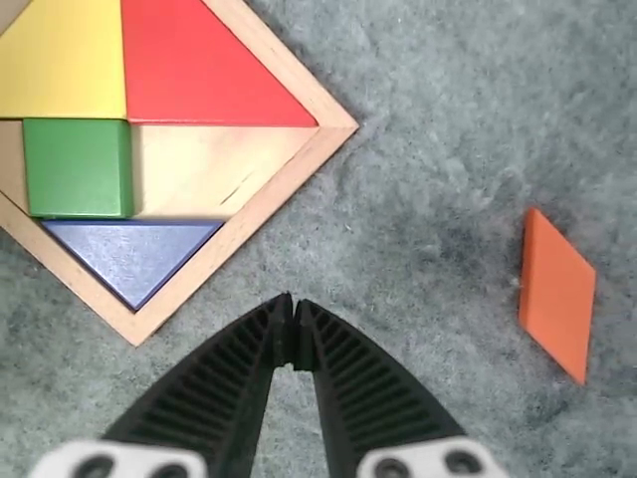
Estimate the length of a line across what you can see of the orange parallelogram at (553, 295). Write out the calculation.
Physical span ≈ 2.7 cm
Opposite edges: (520, 293), (593, 298)
Span in pixels = √((593 - 520)² + (298 - 293)²) = 73 px
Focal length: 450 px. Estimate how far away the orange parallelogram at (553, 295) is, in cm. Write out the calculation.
Depth = focal length × physical span / span in pixels = 450 × 2.7 / 73 = 16.6 cm
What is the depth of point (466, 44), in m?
0.17
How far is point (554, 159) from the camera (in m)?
0.17
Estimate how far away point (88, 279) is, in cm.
17.0
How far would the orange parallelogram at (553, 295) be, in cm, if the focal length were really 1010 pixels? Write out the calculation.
Depth = focal length × physical span / span in pixels = 1010 × 2.7 / 73 = 37.4 cm
